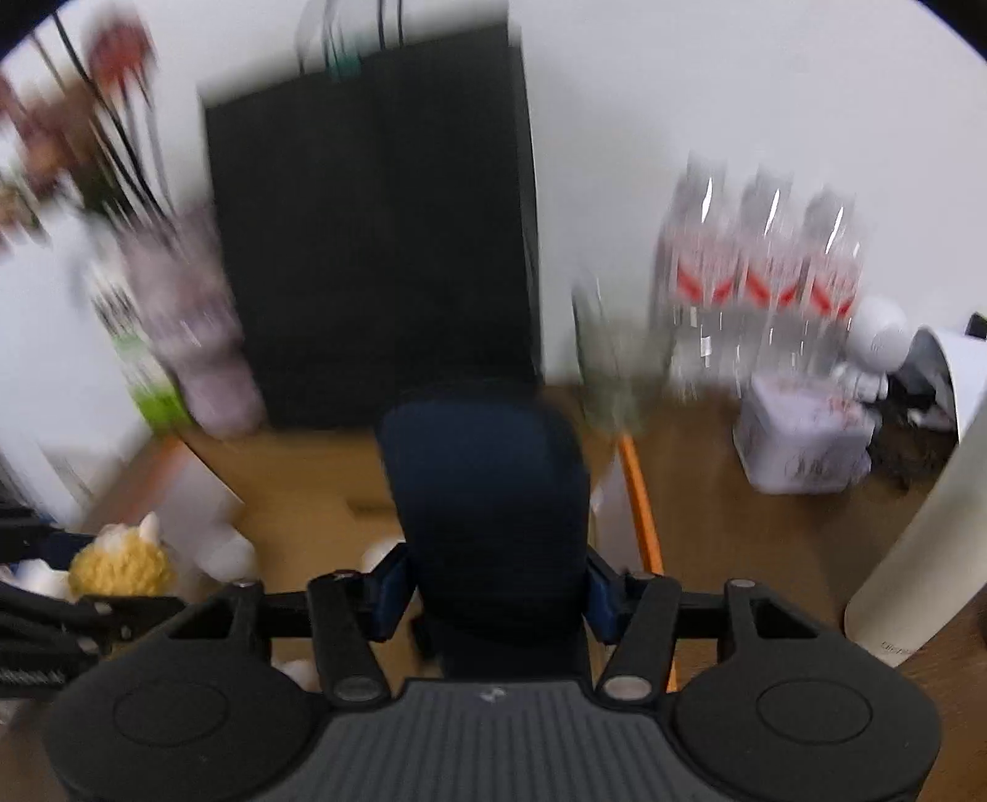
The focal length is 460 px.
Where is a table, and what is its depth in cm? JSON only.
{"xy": [741, 537], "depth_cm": 28.9}
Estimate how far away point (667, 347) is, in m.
0.36
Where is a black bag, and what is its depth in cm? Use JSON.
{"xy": [377, 247], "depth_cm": 29.6}
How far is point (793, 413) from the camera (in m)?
0.29
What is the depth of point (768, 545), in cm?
28.0
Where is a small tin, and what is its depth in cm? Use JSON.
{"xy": [802, 445], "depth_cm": 29.1}
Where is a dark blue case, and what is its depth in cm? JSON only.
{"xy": [488, 500], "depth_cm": 10.2}
